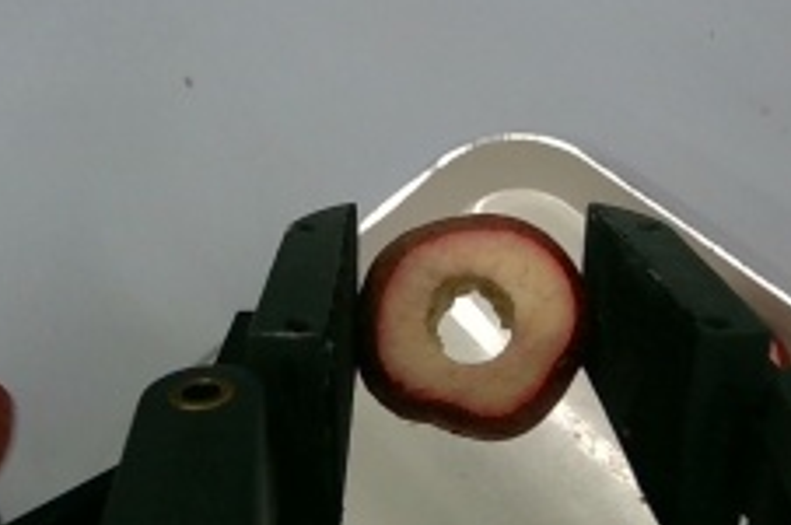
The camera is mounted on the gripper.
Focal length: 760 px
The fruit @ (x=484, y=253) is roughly 2.3 cm across.
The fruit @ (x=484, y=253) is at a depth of 8.0 cm.
